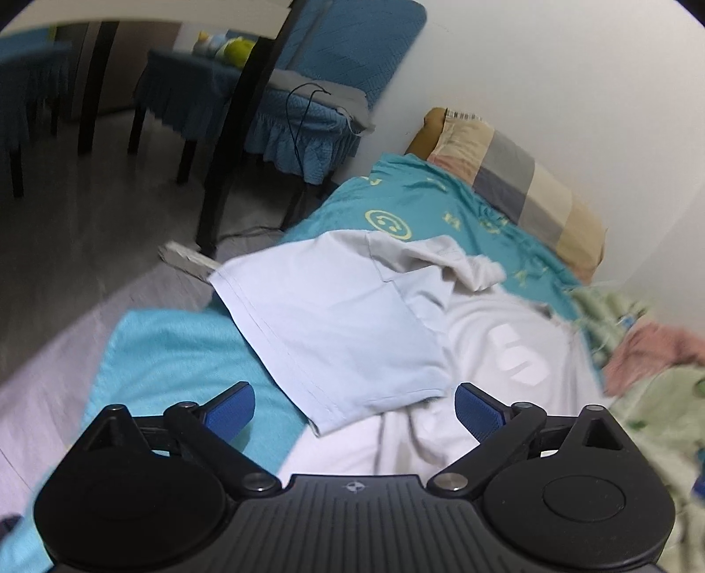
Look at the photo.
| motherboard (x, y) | no motherboard visible |
| viewer distance to the spot at pixel (295, 276) (m) | 0.288 |
| pixel of the white t-shirt | (353, 316) |
| real distance the spot at pixel (168, 559) to the bed seen at (176, 348) (m) | 0.203 |
| the spot at pixel (516, 309) distance from viewpoint (m) | 0.392 |
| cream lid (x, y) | cream lid not visible |
